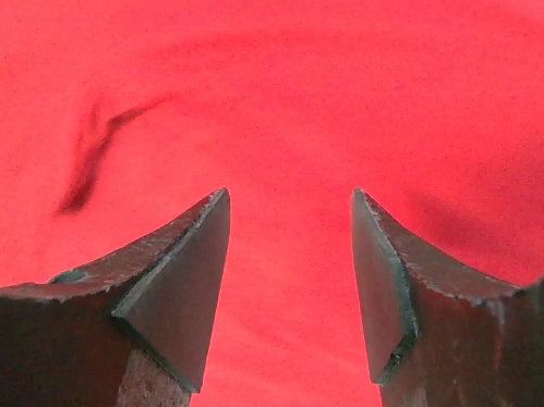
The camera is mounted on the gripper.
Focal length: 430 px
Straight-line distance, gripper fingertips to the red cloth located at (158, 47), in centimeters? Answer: 13.4 centimeters in a straight line.
